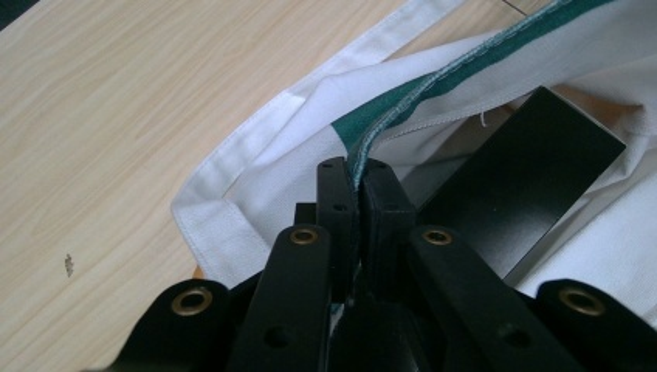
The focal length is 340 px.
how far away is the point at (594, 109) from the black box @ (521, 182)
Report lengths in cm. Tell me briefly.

The Euclidean distance from the black box @ (521, 182) to the point at (594, 109) measures 8.2 cm.

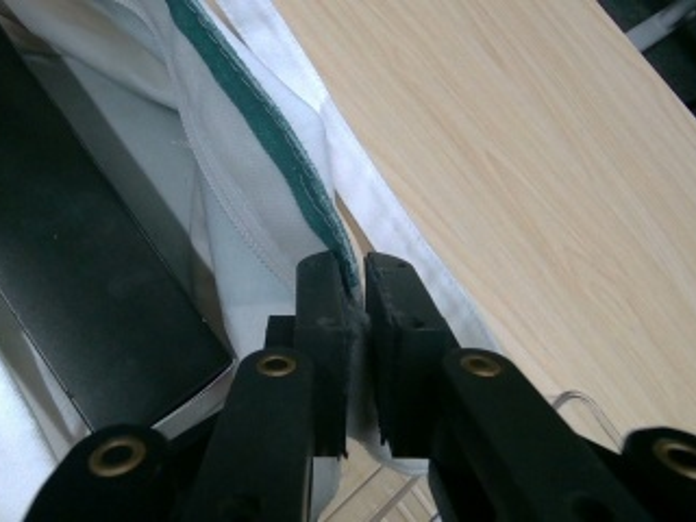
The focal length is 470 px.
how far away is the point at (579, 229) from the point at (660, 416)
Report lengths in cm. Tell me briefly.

The Euclidean distance from the point at (660, 416) to the point at (579, 229) measures 11.4 cm.

